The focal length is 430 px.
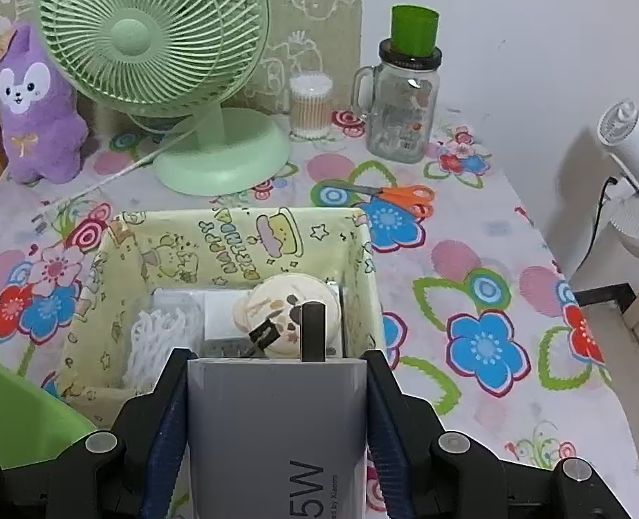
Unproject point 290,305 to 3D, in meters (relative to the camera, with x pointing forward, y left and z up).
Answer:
(0.326, 0.022, -0.035)

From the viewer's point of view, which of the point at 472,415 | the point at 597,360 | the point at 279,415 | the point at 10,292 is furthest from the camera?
the point at 10,292

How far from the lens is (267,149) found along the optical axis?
497 mm

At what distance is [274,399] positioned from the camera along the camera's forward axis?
9.9cm

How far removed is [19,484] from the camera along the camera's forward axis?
0.06 meters

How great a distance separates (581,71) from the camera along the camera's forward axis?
593 mm

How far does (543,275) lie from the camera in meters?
0.40

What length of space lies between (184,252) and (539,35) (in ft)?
2.01

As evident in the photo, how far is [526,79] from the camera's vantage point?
1.975ft

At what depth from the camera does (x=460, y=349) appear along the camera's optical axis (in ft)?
1.14

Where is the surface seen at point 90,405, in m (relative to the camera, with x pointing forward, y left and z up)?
(0.207, 0.129, -0.085)

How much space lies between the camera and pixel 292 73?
55.7cm

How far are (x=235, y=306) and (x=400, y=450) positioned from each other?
26.0 cm

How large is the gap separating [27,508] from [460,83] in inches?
27.16

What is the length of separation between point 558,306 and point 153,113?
0.44m

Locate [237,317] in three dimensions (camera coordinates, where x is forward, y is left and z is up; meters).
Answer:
(0.319, 0.062, -0.044)

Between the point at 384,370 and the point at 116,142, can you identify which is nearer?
the point at 384,370

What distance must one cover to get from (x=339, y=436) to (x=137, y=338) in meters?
0.24

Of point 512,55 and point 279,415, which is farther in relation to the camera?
point 512,55

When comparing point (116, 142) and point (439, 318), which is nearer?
point (439, 318)

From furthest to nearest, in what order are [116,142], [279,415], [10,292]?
[116,142]
[10,292]
[279,415]

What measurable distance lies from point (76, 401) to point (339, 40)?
0.53 meters

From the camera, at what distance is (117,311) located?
0.29 metres
